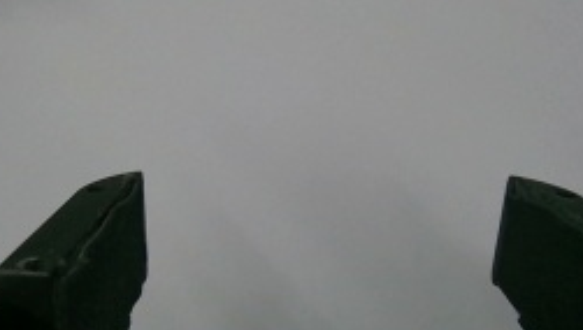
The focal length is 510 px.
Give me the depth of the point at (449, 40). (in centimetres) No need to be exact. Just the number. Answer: 25
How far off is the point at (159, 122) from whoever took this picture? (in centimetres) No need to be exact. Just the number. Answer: 22
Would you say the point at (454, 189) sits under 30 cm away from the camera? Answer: yes
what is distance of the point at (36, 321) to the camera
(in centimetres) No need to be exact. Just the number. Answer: 6
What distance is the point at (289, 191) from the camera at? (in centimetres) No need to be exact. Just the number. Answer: 19
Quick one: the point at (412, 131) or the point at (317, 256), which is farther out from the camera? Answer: point at (412, 131)
